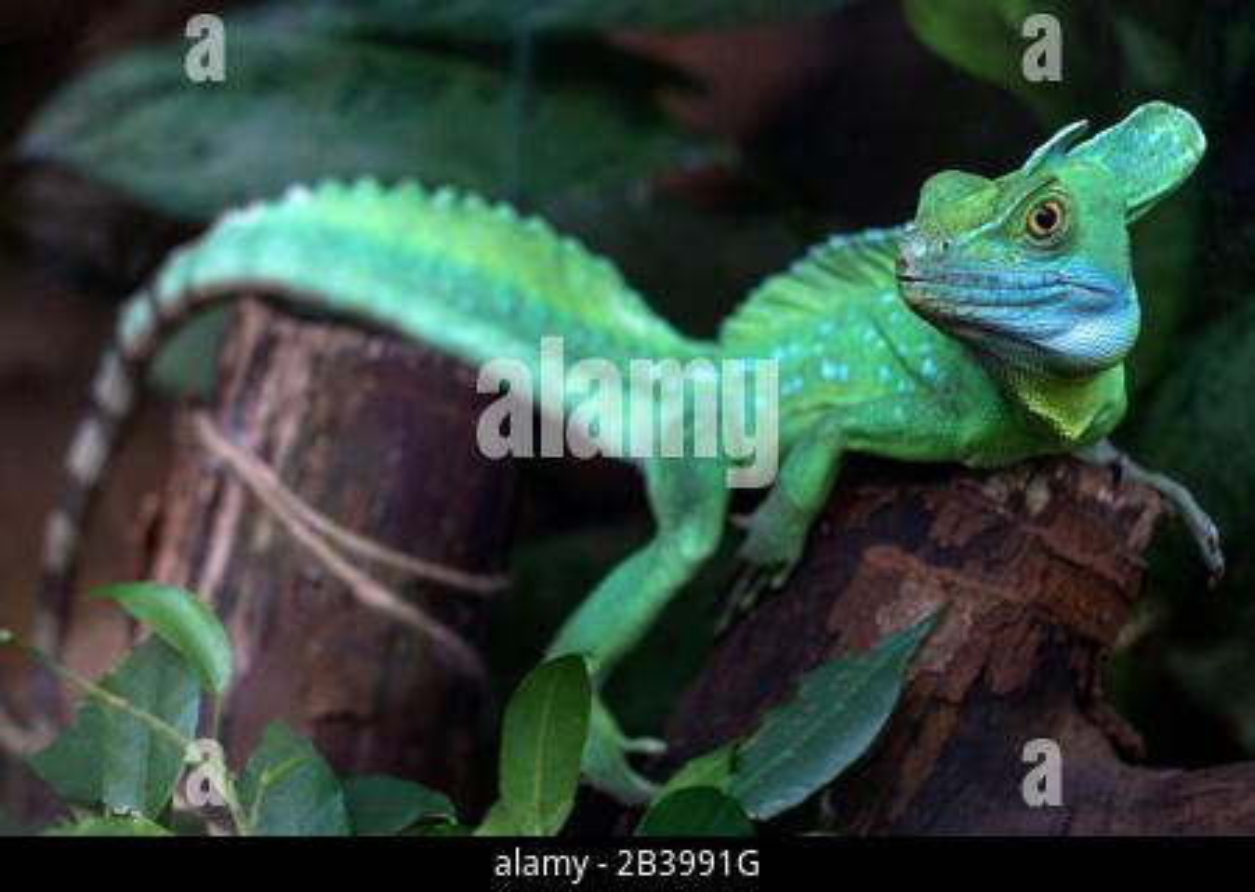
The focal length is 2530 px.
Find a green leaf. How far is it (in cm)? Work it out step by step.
Location: (338, 124)
Endpoints: (37, 118), (690, 140)
Span in pixels = √((690 − 37)² + (140 − 118)²) = 653 px
Real span ≈ 26.5 cm
Depth = focal length × real span / span in pixels = 2530 × 26.5 / 653 = 102.7 cm
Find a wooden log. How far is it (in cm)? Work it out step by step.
Location: (363, 483)
Endpoints: (308, 321), (375, 767)
Span in pixels = √((375 − 308)² + (767 − 321)²) = 451 px
Real span ≈ 15.8 cm
Depth = focal length × real span / span in pixels = 2530 × 15.8 / 451 = 88.6 cm
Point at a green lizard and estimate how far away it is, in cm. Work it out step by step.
Location: (835, 330)
Endpoints: (99, 380), (1136, 321)
Span in pixels = √((1136 − 99)² + (380 − 321)²) = 1039 px
Real span ≈ 32.1 cm
Depth = focal length × real span / span in pixels = 2530 × 32.1 / 1039 = 78.2 cm
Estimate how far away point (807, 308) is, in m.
0.805
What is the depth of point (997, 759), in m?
0.727
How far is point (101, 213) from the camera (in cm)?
129.3
